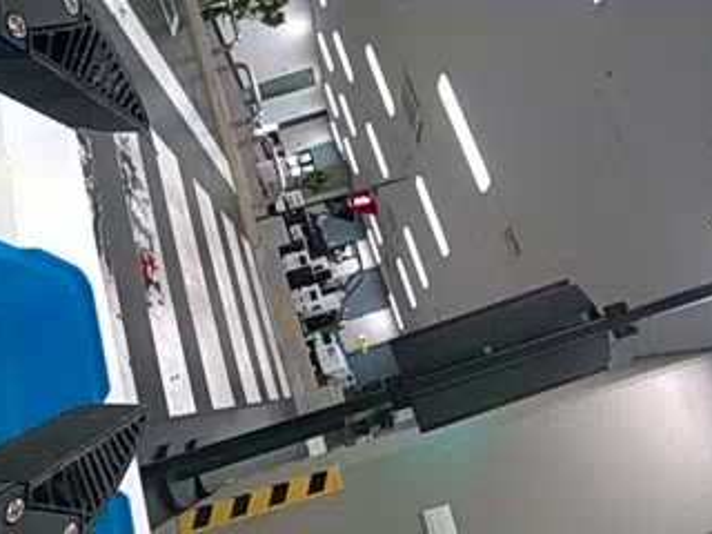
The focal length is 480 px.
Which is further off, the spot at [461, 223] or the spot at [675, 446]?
the spot at [461, 223]

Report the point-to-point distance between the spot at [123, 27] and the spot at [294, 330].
~4.79 m

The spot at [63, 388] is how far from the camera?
~0.40 m

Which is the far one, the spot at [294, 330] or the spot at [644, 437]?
the spot at [294, 330]

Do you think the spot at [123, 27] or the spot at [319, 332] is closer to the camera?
the spot at [123, 27]

